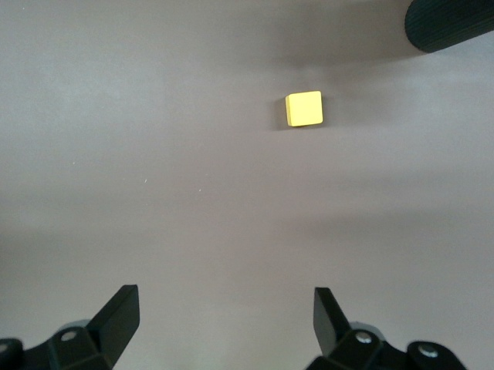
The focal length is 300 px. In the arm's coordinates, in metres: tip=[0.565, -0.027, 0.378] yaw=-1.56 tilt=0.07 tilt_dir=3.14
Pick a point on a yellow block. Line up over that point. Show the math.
Yellow block: at (304, 105)
Going straight down, the gripper lands at: (241, 180)
Gap right in the image: about 0.101 m
Gap up in the image: about 0.126 m
Image right, in the arm's axes = (cos(yaw), sin(yaw)) = (cos(-1.56), sin(-1.56)) = (0.011, -1.000)
Image up, in the arm's axes = (-sin(yaw), cos(yaw)) = (1.000, 0.011)
Move = gap right * image right + gap up * image up = 0.101 * (0.011, -1.000) + 0.126 * (1.000, 0.011) = (0.127, -0.100) m
New position = tip + move = (0.565, -0.027) + (0.127, -0.100) = (0.692, -0.127) m
Length of the move = sqrt(0.127^2 + (-0.100)^2) = 0.162 m
Lined up already (within 0.02 m)? 0.162 >= 0.02, so no
